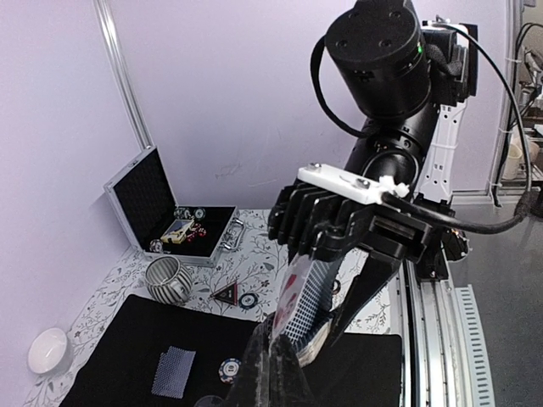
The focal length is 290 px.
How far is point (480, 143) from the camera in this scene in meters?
0.61

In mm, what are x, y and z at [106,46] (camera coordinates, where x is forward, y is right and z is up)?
(664, -469, 443)

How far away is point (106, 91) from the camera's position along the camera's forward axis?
0.69m

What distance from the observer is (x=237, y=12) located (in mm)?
584

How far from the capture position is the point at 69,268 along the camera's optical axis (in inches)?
22.71

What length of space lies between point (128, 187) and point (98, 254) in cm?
21.1

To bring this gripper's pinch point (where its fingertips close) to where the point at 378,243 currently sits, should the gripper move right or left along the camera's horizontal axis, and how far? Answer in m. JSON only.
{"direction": "right", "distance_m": 0.066}

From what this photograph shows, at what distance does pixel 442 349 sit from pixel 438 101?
0.41 meters

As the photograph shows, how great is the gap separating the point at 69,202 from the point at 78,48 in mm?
401

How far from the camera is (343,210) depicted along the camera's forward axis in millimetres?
117

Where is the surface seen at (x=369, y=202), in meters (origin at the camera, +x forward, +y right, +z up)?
(0.120, 0.043, -0.001)

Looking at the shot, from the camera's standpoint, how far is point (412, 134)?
184 mm

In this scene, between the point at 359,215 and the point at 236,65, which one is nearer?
the point at 359,215

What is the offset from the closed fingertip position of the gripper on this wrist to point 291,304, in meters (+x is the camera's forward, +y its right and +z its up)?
(0.019, 0.009, 0.009)

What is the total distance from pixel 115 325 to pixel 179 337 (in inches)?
6.70

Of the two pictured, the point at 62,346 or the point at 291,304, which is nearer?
the point at 291,304

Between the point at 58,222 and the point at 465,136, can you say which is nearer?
the point at 58,222

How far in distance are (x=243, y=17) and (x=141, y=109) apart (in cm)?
42.2

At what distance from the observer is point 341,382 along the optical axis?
38.4 cm

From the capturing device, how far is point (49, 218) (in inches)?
20.88

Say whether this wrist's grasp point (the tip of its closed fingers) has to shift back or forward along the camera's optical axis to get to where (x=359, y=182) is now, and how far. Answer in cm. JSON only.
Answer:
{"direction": "forward", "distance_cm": 2.9}

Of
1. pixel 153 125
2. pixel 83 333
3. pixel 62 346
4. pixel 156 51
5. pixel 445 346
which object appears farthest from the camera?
pixel 153 125

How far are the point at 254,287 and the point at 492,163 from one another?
700 mm

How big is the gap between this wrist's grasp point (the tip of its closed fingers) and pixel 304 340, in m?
0.07

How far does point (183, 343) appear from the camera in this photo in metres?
0.49

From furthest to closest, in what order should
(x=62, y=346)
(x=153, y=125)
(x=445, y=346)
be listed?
(x=153, y=125)
(x=62, y=346)
(x=445, y=346)

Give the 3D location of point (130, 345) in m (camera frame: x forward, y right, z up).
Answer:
(0.497, -0.285, -0.300)
